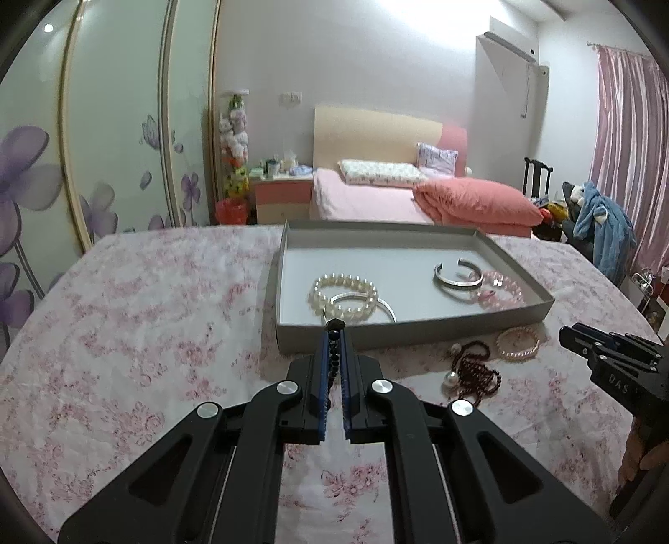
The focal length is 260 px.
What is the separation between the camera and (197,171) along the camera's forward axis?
1648 millimetres

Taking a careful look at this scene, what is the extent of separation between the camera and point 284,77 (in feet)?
5.47

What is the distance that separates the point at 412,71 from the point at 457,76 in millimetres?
500

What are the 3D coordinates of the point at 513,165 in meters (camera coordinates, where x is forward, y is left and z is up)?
(2.284, -2.097, 1.247)

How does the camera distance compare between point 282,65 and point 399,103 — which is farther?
point 399,103

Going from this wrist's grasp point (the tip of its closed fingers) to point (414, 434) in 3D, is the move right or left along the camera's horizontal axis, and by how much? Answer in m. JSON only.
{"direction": "right", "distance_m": 0.020}

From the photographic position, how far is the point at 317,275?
30.6 centimetres

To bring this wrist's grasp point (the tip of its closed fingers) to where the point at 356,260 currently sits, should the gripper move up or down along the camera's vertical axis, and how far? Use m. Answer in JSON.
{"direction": "up", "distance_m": 0.051}

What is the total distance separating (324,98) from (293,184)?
2.703 ft

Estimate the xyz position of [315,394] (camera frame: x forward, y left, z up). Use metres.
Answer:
(0.074, 0.006, -0.038)

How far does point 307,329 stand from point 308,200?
6.074ft

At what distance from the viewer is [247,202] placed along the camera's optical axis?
1.96 meters

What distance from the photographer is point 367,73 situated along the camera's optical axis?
172.1 cm

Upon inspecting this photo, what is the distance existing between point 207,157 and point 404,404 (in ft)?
7.48

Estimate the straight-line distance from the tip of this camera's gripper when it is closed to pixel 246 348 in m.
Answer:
0.11

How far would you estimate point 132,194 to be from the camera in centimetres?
89.4

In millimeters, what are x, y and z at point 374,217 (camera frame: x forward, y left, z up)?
(1297, -211, 278)

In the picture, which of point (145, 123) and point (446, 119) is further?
point (446, 119)

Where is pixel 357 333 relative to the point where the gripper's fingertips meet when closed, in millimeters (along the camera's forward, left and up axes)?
(71, -19, -14)

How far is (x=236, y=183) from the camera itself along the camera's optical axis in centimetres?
189.1

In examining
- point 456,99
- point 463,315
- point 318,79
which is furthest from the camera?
point 456,99

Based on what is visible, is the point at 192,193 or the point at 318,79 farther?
the point at 318,79

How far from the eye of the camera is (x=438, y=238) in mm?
394

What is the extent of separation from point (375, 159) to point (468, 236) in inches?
75.54

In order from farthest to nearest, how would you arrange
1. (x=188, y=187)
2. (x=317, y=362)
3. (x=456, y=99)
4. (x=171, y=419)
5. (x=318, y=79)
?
(x=456, y=99)
(x=318, y=79)
(x=188, y=187)
(x=171, y=419)
(x=317, y=362)

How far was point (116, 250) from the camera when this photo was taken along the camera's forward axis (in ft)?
1.09

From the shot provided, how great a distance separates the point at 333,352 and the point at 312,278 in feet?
0.62
